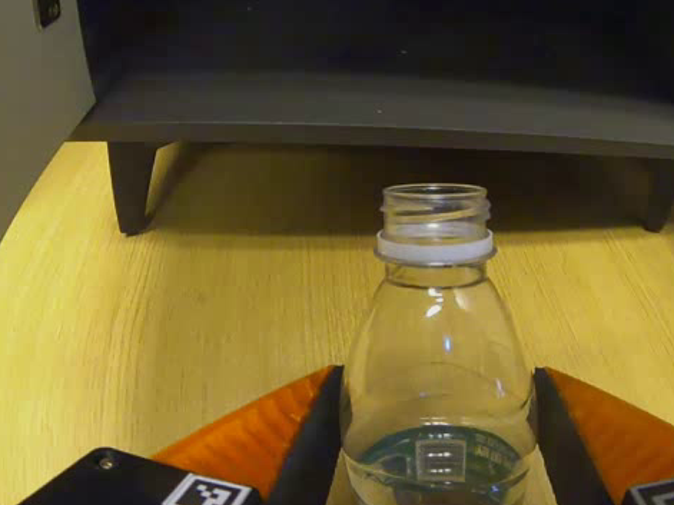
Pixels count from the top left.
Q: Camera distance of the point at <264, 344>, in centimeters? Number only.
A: 28.8
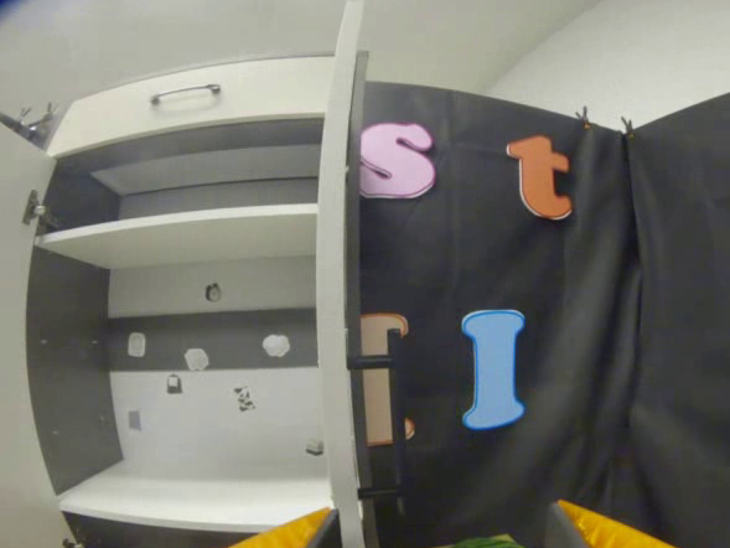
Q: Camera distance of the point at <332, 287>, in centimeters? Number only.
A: 22.5
